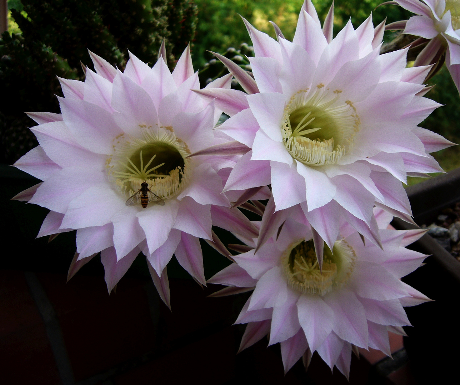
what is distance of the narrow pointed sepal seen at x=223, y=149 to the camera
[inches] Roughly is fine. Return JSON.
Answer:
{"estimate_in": 8}
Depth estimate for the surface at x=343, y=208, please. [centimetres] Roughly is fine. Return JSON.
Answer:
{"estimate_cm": 21}
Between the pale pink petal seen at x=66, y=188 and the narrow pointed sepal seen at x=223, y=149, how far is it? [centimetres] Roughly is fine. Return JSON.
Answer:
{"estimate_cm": 6}
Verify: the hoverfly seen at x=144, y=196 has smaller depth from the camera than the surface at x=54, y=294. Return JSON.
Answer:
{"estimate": true}
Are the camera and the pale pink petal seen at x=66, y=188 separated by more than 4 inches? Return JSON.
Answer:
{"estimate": true}
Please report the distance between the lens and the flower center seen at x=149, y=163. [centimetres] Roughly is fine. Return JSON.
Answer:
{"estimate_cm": 24}
